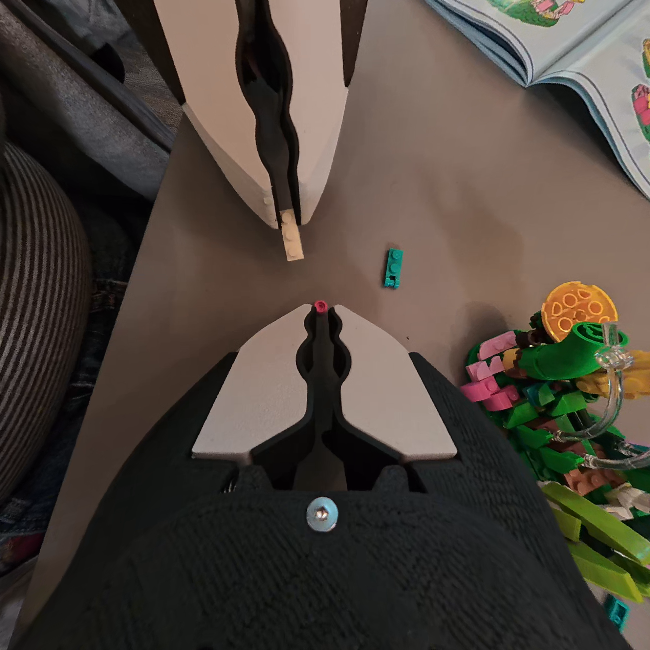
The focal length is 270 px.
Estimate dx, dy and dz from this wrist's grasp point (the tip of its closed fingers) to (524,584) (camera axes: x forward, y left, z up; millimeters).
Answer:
(-103, -31, -48)

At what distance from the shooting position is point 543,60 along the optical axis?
0.573 feet

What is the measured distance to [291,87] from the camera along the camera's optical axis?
0.339 feet

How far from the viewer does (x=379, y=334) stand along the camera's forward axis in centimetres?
10.4

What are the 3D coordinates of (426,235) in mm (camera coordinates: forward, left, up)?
(161, -60, 53)

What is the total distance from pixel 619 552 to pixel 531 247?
0.144 meters

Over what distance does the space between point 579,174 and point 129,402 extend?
0.963 ft

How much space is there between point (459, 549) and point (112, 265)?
285 mm

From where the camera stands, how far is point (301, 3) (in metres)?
0.095

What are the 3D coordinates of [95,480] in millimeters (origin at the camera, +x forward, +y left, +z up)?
(133, 112, -76)

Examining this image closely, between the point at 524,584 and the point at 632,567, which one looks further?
the point at 632,567

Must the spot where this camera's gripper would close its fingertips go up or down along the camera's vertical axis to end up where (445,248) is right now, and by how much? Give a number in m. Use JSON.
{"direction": "up", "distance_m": 0.037}

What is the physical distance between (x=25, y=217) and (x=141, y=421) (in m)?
0.142

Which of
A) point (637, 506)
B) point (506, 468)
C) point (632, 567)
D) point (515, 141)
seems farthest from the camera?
point (515, 141)

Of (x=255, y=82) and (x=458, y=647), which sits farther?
(x=255, y=82)

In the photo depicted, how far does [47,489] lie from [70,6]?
0.310 m

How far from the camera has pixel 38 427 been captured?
16.3 cm

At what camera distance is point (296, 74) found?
102 mm

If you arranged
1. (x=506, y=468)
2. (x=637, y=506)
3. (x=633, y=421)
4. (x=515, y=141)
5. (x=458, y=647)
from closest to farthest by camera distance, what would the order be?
(x=458, y=647)
(x=506, y=468)
(x=637, y=506)
(x=633, y=421)
(x=515, y=141)

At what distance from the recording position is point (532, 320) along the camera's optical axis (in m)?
0.130

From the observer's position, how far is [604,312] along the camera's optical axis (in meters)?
0.122

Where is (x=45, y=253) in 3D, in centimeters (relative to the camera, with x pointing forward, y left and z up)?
(16.4, 16.8, 4.3)

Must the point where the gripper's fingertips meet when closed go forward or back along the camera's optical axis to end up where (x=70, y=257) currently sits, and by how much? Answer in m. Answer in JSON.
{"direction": "forward", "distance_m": 0.035}

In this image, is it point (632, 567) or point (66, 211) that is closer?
point (632, 567)

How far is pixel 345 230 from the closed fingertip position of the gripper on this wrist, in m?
0.051

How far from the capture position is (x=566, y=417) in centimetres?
12.2

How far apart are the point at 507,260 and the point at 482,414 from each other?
125mm
